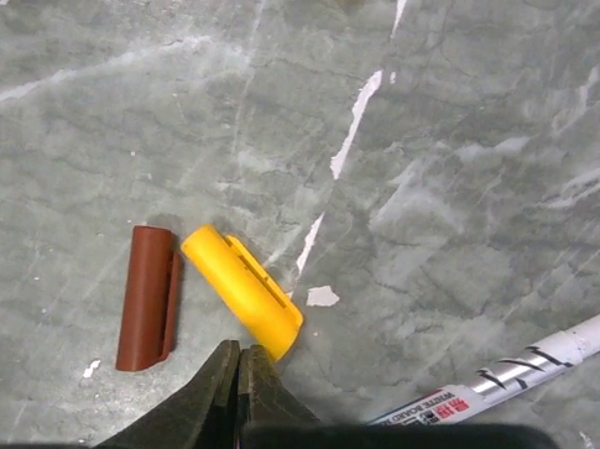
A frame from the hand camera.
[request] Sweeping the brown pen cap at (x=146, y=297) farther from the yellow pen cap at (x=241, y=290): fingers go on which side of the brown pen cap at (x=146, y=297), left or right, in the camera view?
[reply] right
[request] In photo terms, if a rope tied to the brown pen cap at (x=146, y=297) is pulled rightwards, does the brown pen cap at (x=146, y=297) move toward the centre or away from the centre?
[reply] toward the centre
